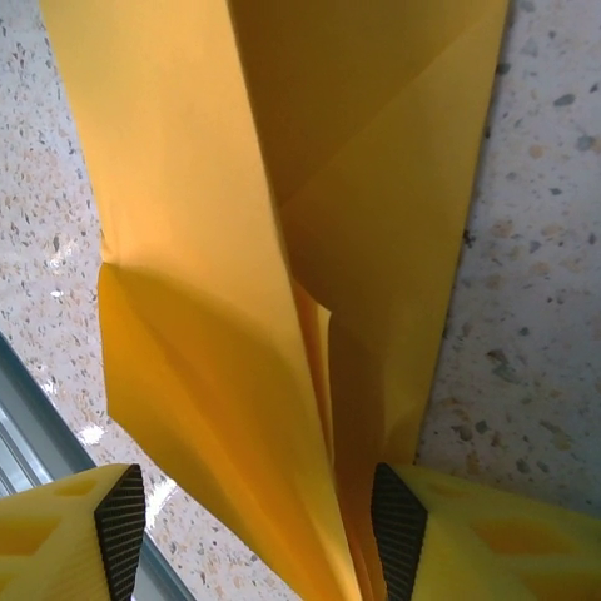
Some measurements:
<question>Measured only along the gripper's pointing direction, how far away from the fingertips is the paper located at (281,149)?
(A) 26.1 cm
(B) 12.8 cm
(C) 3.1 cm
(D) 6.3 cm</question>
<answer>C</answer>
